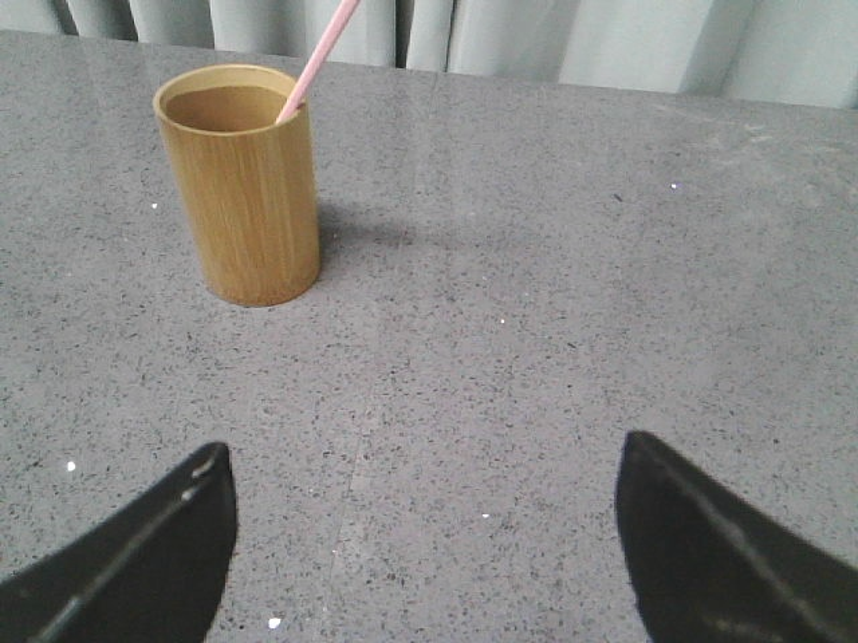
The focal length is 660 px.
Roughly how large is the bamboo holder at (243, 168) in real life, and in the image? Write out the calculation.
Real size ≈ 14.7 cm
Edges: (218, 65), (288, 299)
Size in pixels = √((288 − 218)² + (299 − 65)²) = 244 px
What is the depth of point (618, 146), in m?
0.597
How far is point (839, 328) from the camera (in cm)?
44.9
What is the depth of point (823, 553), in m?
0.078
